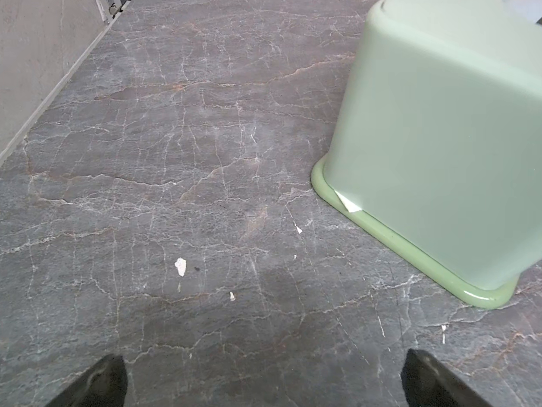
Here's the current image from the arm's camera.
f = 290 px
how to center the jaws on the sage-green tissue box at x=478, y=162? left or right, up or down, how much
Options: left 8.1 centimeters, then up 5.3 centimeters | left 8.1 centimeters, then down 5.3 centimeters | right 8.1 centimeters, then up 5.3 centimeters | right 8.1 centimeters, then down 5.3 centimeters
right 8.1 centimeters, then up 5.3 centimeters

Compute the distance along the gripper's forward axis from the finger tips to the sage-green tissue box.
Options: 4.3 centimeters | 2.6 centimeters
4.3 centimeters

